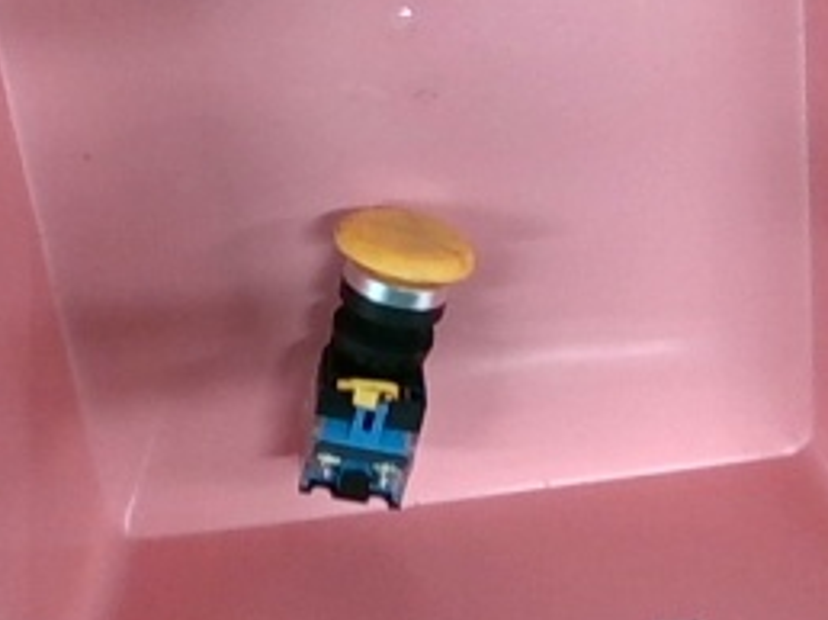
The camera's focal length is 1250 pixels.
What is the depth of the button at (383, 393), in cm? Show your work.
Actual size: about 8.3 cm
Opposite edges: (370, 503), (407, 210)
Size in pixels = sqrt((407 - 370)^2 + (503 - 210)^2) = 295 px
Depth = focal length * actual size / size in pixels = 1250 * 8.3 / 295 = 35.2 cm
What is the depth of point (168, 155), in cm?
34.9
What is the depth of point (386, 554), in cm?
36.7
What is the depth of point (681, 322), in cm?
36.7
